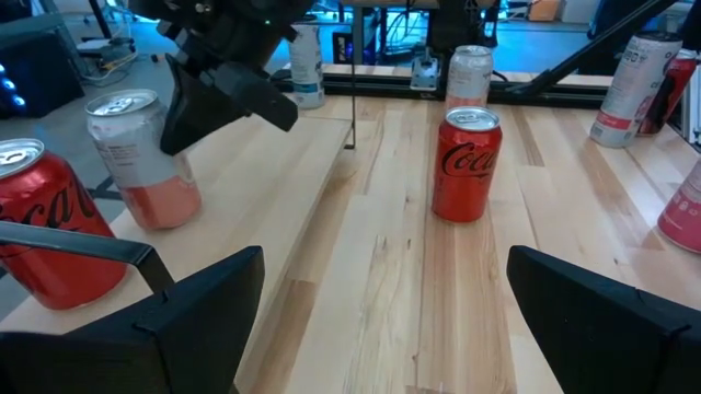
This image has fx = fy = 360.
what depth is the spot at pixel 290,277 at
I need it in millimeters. 357
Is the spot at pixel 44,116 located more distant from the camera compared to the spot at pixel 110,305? Yes.
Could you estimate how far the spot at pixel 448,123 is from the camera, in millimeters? 358
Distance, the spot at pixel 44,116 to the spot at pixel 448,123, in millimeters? 3438
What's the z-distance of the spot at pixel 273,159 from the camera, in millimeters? 455
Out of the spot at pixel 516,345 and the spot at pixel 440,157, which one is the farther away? spot at pixel 440,157
